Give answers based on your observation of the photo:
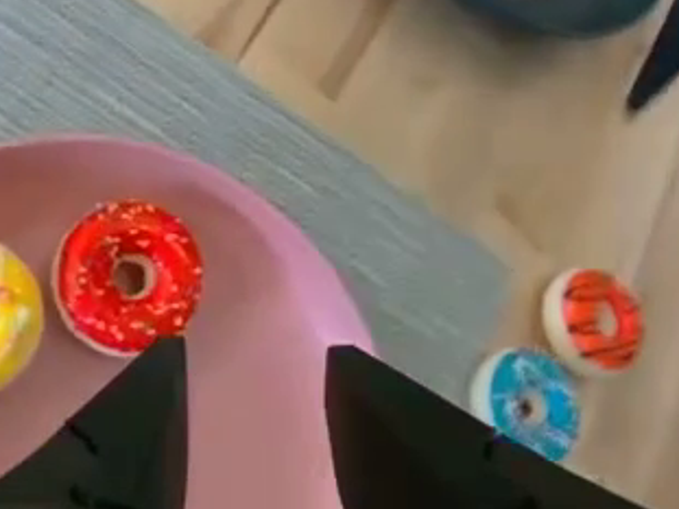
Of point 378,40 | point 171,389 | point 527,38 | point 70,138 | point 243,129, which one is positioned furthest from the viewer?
point 527,38

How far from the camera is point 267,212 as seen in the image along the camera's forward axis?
0.826ft

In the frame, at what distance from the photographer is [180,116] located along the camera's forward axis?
27.5 cm

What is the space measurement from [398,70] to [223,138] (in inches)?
4.01

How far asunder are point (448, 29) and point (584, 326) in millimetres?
156

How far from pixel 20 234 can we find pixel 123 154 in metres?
0.044

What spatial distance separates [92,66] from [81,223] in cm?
7.3

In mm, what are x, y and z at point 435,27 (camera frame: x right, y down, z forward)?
(45, -112, 362)

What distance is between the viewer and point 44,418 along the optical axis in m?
0.219

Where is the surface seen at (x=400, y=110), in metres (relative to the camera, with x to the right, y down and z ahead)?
(0.026, -0.067, 0.337)

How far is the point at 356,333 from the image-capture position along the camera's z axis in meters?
0.260

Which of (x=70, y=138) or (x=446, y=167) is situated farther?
(x=446, y=167)

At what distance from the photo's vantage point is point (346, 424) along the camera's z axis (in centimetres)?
9.5

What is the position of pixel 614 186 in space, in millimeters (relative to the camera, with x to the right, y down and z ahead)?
(141, -36, 405)

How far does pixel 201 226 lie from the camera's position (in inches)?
9.83

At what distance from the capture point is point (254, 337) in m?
0.260

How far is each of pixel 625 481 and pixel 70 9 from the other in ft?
1.061

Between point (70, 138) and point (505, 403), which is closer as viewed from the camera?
point (70, 138)

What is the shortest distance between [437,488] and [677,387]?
1.182 ft

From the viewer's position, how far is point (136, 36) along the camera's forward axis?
0.272 m

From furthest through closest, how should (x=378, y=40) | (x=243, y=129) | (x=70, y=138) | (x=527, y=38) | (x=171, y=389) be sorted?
(x=527, y=38) → (x=378, y=40) → (x=243, y=129) → (x=70, y=138) → (x=171, y=389)

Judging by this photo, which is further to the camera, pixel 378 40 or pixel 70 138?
pixel 378 40

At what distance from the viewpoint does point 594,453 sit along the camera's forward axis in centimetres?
35.2
